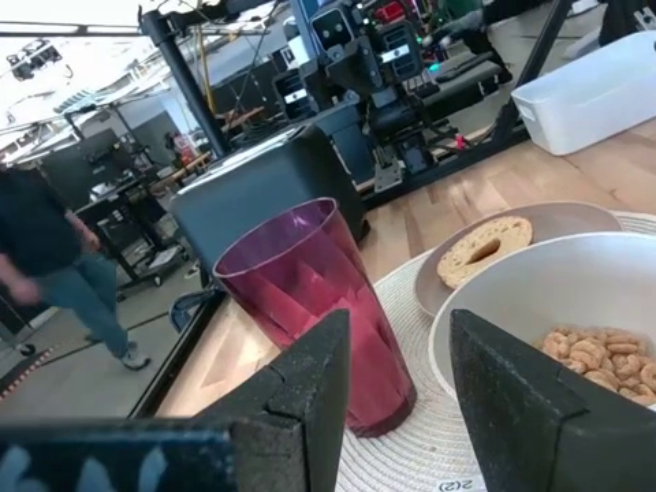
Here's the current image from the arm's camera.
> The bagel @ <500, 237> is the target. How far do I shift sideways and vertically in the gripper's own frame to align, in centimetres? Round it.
Right 12 centimetres; down 8 centimetres
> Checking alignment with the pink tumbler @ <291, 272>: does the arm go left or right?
Left
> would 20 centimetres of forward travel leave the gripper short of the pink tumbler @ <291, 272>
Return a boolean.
False
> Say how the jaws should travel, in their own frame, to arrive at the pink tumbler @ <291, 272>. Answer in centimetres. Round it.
Left 5 centimetres; down 4 centimetres; forward 13 centimetres
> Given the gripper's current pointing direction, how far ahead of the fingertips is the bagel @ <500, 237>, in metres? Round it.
0.31 metres
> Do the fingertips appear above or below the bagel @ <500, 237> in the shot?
Below
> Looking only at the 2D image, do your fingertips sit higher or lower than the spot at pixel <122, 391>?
Higher
